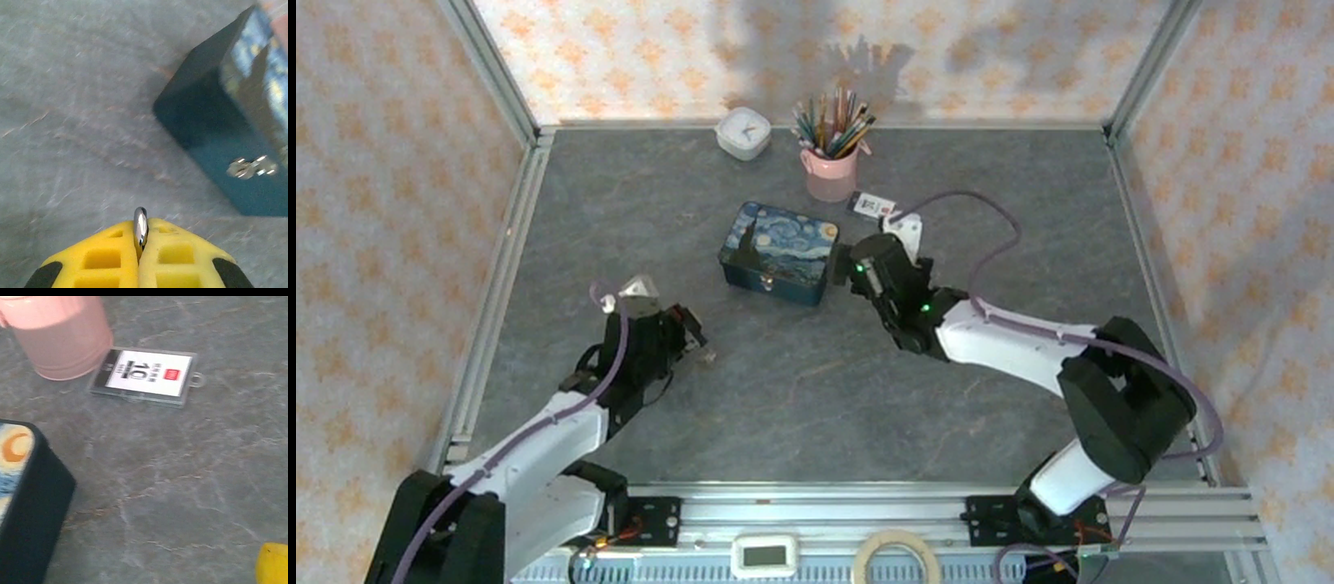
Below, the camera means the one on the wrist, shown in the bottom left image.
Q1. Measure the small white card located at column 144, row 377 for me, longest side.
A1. About 8.7 centimetres.

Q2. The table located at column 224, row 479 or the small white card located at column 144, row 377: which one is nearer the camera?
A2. the table

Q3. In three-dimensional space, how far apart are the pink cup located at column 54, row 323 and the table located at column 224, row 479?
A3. Around 18.0 centimetres, point to point.

